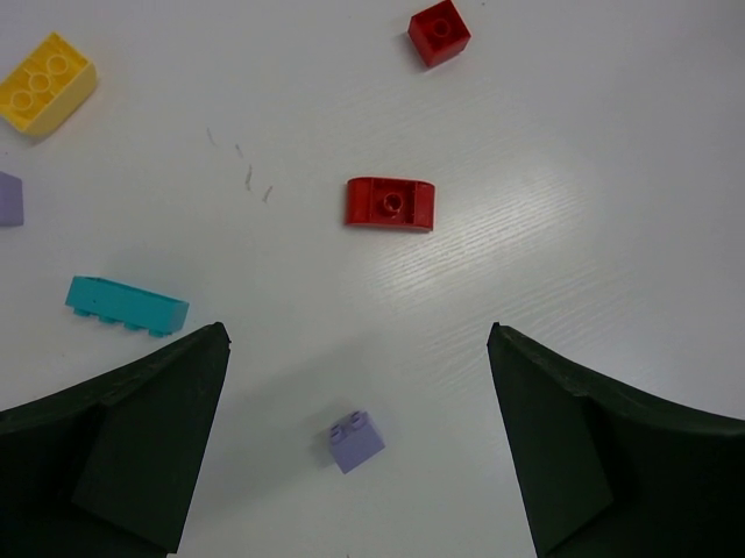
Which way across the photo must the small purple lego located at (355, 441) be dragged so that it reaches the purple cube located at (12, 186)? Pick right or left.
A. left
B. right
A.
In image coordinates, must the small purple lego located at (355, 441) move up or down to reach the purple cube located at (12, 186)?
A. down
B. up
B.
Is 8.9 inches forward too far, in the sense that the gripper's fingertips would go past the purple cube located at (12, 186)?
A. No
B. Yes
B.
